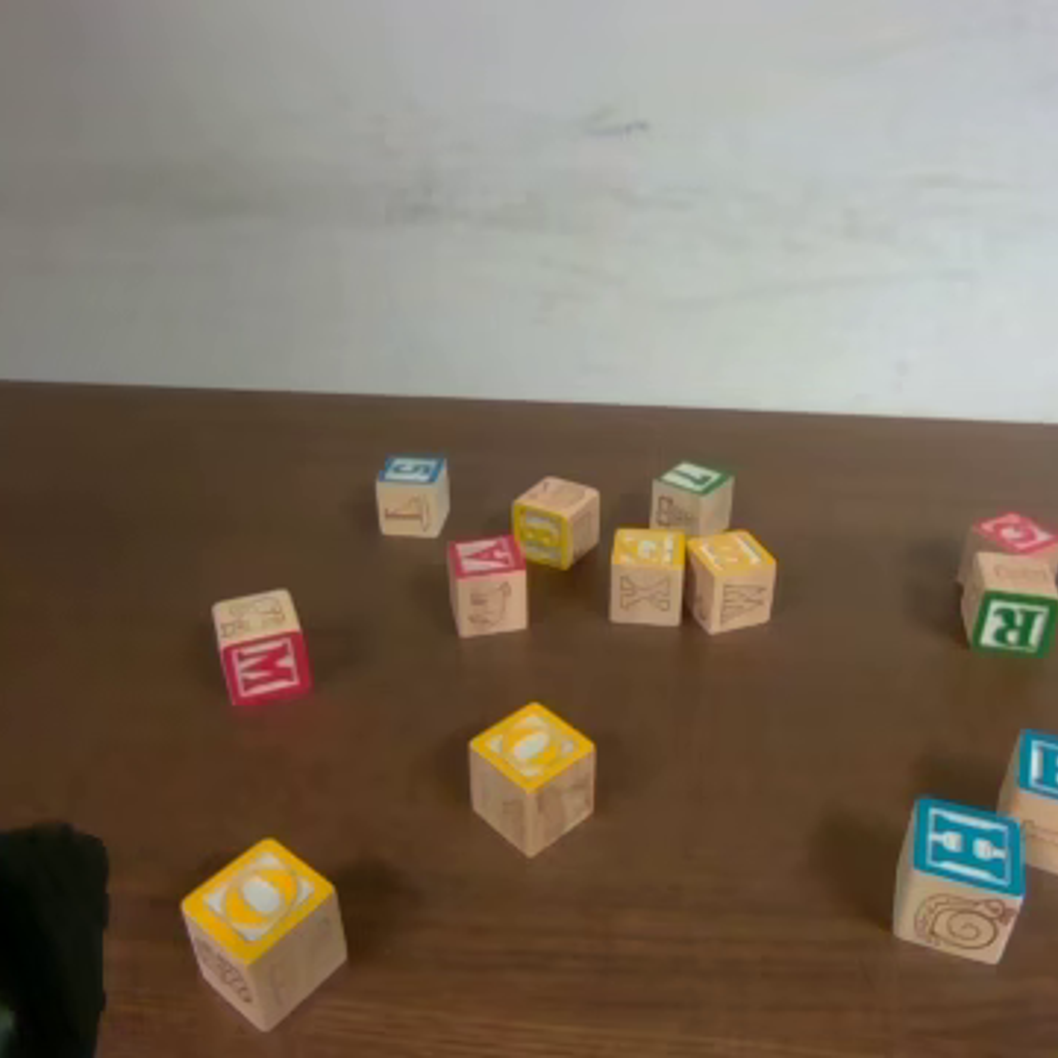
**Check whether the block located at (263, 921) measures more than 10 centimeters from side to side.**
No

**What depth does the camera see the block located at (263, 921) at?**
About 25.1 centimeters

